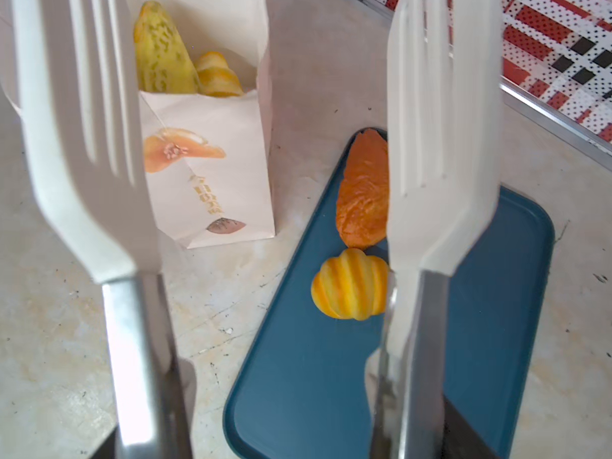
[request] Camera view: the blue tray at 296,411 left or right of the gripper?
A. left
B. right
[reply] B
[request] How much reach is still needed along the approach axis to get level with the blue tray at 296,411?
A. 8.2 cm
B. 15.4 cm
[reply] B
